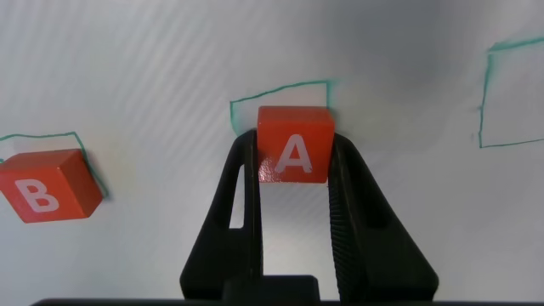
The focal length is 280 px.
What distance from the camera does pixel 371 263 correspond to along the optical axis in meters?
0.067

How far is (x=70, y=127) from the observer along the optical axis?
0.119 m

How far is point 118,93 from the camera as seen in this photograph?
4.43 inches

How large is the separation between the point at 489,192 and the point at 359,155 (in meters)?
0.095

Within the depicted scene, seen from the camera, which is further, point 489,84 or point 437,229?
point 437,229

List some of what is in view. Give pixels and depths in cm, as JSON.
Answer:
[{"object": "green hand-drawn square", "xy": [280, 93], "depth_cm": 11.5}, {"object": "block", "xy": [295, 144], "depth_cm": 10.9}]

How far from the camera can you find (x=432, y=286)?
6.2 centimetres

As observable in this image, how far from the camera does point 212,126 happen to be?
0.121 m

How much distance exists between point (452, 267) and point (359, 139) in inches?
4.68

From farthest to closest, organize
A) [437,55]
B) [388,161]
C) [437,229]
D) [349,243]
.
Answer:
[437,229] → [388,161] → [437,55] → [349,243]

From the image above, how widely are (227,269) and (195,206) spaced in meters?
0.079

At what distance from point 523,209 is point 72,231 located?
0.249 m

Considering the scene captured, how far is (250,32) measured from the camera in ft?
0.339

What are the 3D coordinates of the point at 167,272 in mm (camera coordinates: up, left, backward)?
(-73, 60, -166)

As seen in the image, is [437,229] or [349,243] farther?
[437,229]

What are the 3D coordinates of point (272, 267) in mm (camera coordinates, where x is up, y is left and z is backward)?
(-70, -3, -166)

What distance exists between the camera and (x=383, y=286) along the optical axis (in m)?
0.062

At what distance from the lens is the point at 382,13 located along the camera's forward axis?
0.333 feet
